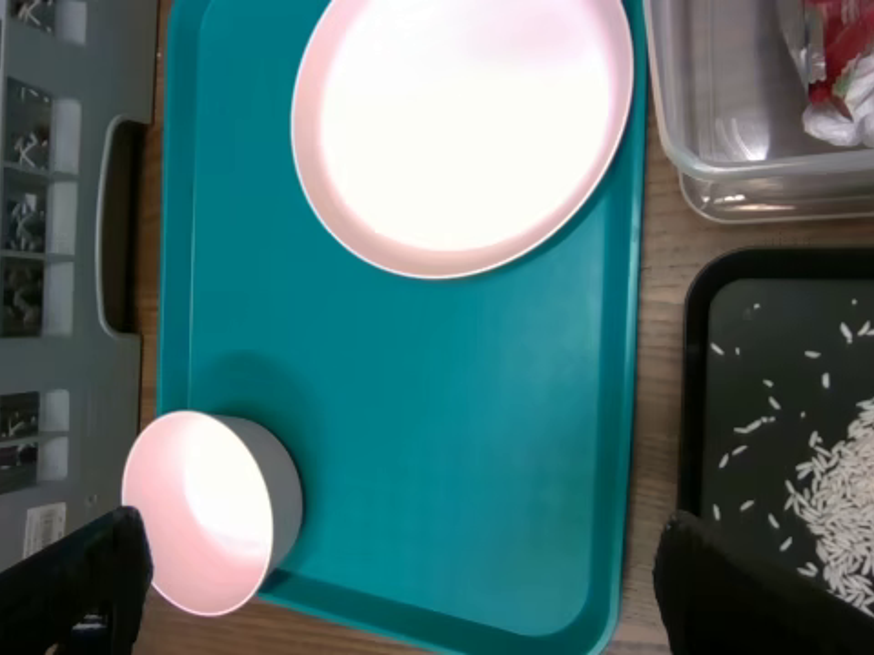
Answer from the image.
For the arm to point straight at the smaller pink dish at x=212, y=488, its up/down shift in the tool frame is 7 inches down.
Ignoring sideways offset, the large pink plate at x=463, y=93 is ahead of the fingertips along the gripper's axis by 11 inches.
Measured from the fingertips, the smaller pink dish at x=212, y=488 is 13 inches away.
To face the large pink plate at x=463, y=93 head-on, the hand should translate 1 inch right and 2 inches up.
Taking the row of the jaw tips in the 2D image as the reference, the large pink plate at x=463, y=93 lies above it.
